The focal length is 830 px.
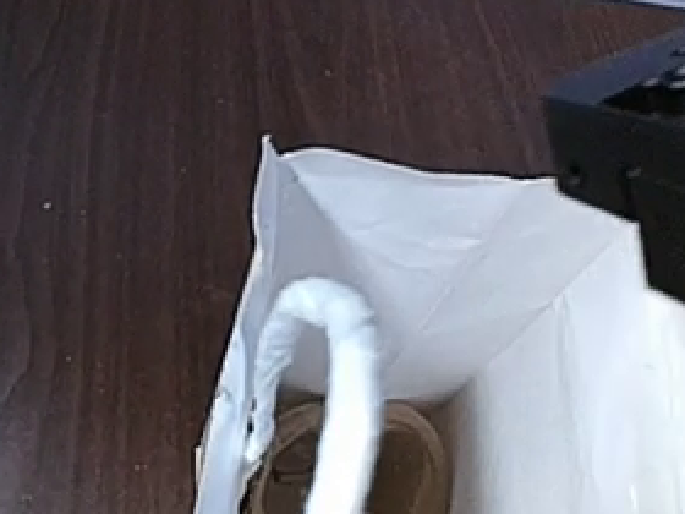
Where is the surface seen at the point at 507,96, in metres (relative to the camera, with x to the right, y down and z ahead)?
(0.116, -0.109, 0.562)

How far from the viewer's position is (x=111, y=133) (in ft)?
1.572

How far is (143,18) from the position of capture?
0.526 m

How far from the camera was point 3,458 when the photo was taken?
1.247ft

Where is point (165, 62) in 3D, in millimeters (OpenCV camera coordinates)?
(-112, -125, 513)

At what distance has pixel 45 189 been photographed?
45.3 cm

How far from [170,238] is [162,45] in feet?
0.471

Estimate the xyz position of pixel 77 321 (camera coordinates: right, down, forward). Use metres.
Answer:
(-0.139, 0.035, 0.421)

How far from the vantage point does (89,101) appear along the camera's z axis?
0.487 meters

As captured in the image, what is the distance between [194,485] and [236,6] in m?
0.323

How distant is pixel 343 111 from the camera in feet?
1.719

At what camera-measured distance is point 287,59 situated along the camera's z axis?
0.534 m

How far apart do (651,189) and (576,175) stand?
0.014 metres

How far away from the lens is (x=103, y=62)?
1.649 ft

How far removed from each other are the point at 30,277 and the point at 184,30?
202 millimetres

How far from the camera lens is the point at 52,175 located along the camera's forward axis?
1.501 feet

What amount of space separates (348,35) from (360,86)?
45 millimetres
